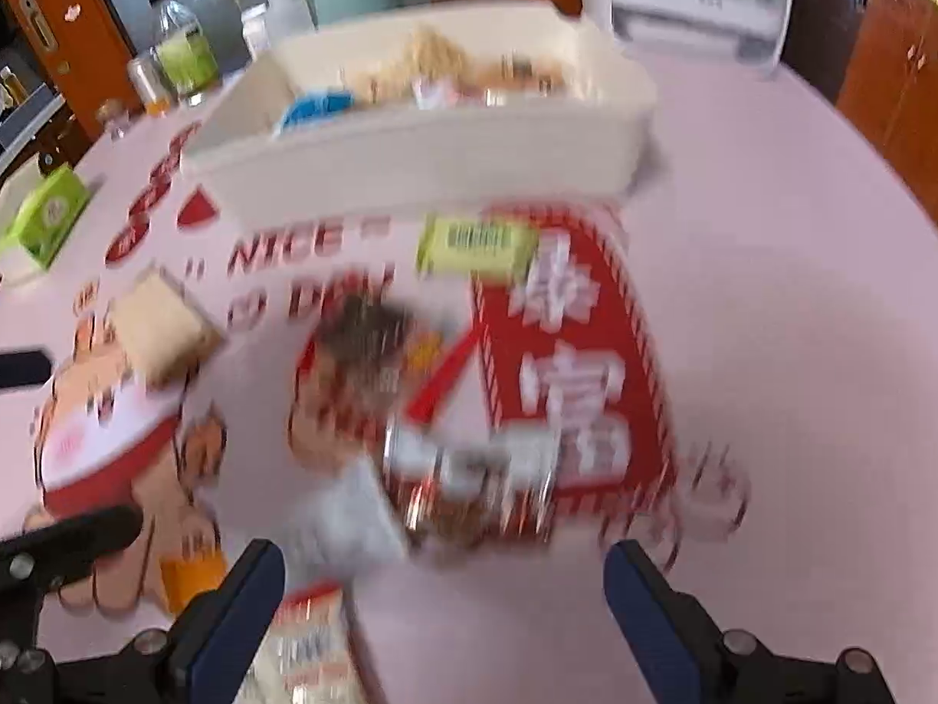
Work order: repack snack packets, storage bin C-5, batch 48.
<question>How long is the yellow-green pack at (477, 244), as best you can tell?</question>
<answer>Around 2.8 in.</answer>
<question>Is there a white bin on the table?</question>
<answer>Yes, a white bin sits toward the back of the table.</answer>
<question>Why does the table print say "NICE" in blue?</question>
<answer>The word "NICE" is printed in red, not blue.</answer>
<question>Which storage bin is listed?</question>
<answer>The storage bin listed is C-5.</answer>
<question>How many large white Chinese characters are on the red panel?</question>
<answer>Two characters</answer>
